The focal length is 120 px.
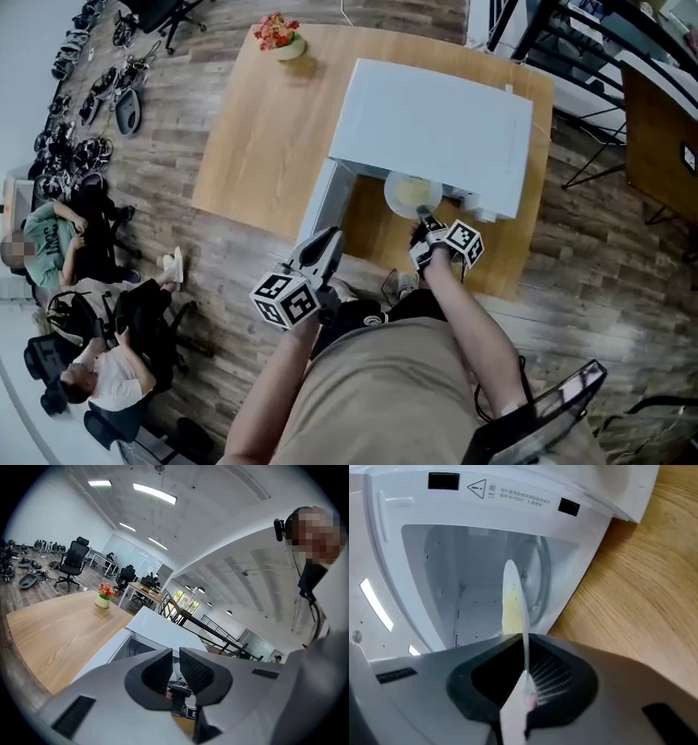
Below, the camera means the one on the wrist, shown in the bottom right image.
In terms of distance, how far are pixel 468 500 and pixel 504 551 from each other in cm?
30.8

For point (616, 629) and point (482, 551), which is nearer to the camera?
point (616, 629)

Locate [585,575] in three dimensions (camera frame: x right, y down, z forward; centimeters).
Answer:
(10.0, -4.3, 17.8)

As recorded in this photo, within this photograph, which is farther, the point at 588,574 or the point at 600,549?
the point at 588,574

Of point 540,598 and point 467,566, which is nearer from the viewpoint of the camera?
point 540,598

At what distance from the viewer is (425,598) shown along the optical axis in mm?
125

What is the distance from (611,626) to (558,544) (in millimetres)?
137

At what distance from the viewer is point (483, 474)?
1.96 inches

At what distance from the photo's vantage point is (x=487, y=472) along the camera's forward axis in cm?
4.9

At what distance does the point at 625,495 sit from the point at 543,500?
6.8 cm

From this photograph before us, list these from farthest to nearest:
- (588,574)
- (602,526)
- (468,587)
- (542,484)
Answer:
1. (468,587)
2. (588,574)
3. (602,526)
4. (542,484)

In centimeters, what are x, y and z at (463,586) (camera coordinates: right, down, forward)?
(-20.6, -5.6, 39.5)

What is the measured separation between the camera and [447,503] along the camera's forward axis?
59 millimetres

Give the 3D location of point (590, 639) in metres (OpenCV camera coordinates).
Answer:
(0.107, 0.059, 0.189)

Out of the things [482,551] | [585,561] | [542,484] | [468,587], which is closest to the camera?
[542,484]

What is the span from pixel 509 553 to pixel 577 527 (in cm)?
28.1

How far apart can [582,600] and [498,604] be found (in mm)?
272

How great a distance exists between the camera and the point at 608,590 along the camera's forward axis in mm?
147

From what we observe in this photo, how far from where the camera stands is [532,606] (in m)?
0.258

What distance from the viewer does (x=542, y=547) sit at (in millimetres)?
186

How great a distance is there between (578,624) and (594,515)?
0.565 feet

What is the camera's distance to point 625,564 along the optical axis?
0.116 meters

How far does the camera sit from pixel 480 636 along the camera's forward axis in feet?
1.053
